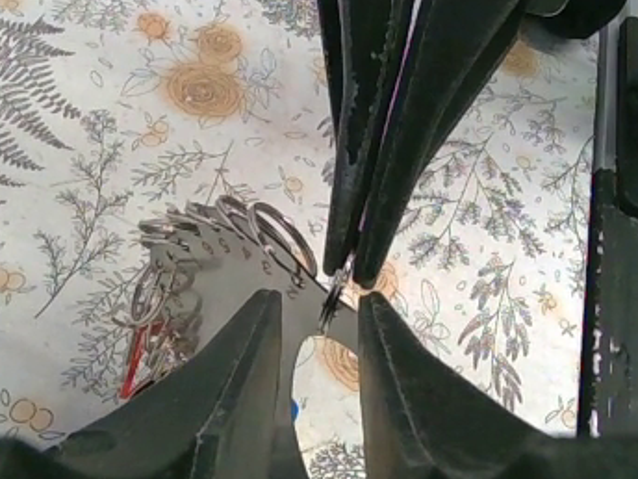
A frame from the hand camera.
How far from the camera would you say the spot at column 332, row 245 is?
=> 14.6cm
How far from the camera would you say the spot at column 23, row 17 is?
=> 39.6cm
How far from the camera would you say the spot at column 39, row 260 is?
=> 32.0cm
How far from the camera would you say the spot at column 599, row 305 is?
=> 38.4cm
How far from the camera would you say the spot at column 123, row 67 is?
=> 39.5cm
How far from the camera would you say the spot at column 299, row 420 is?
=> 31.0cm
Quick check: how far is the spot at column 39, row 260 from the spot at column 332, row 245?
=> 21.4cm
